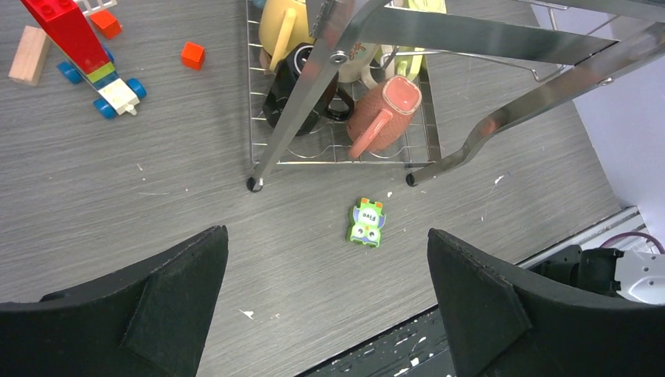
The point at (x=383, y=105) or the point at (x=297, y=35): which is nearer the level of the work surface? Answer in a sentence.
It's the point at (x=297, y=35).
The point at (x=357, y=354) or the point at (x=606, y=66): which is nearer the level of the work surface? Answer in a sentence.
The point at (x=357, y=354) is lower.
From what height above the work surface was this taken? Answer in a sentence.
The camera is at 49.6 centimetres.
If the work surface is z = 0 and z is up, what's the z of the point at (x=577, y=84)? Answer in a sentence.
It's 33.7 centimetres up.
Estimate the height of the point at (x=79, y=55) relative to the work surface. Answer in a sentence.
It's 10.0 centimetres up.
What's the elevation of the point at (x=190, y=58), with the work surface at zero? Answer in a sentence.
It's 2.3 centimetres up.
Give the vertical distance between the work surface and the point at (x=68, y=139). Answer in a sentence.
Its height is 0.0 centimetres.
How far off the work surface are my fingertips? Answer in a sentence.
The drop is 35.2 centimetres.
